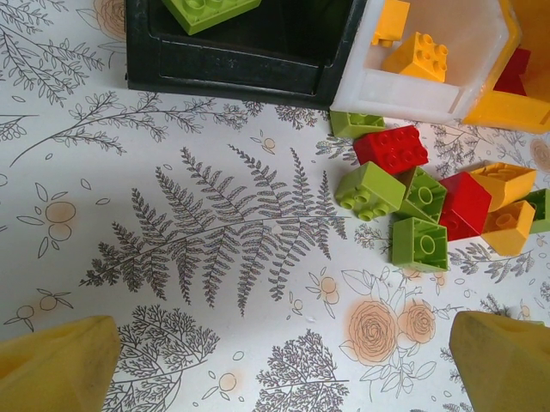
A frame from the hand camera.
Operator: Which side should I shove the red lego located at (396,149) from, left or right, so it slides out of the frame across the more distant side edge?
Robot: right
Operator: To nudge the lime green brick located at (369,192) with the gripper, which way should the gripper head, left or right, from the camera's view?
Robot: right
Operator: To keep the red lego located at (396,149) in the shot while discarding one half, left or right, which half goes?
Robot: left
